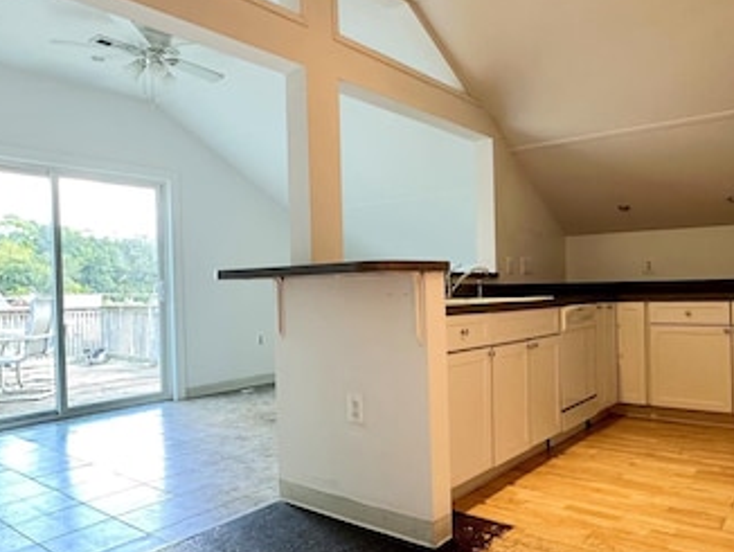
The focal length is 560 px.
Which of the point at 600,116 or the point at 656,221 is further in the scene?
the point at 656,221

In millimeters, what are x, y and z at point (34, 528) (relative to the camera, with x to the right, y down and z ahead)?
(-1424, 1104, 2564)

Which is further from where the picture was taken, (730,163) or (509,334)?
(730,163)

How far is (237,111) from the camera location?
5152 mm

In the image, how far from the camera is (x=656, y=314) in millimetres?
3936

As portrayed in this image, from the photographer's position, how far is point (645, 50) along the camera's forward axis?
128 inches

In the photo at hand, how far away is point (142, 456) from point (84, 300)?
6.75ft

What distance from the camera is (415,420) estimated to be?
220 cm

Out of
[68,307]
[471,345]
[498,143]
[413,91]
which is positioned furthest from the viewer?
[68,307]

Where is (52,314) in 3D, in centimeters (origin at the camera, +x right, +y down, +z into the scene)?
(-255, 33, 491)

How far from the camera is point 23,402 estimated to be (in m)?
4.80

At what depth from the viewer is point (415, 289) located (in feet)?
7.11

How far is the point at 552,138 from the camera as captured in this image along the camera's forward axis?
4.11 m

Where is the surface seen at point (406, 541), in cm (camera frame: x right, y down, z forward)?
(17, 107, 222)

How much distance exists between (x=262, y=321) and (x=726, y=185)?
4582mm

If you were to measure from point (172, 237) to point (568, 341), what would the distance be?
12.8 ft

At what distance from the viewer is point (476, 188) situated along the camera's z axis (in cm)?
433

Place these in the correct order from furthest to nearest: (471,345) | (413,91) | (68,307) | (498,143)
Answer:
(68,307)
(498,143)
(413,91)
(471,345)

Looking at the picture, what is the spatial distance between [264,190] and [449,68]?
10.0ft

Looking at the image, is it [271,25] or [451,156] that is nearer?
[271,25]

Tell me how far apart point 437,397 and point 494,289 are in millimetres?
2040

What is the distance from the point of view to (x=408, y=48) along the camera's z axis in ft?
12.5

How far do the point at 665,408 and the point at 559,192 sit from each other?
6.23ft
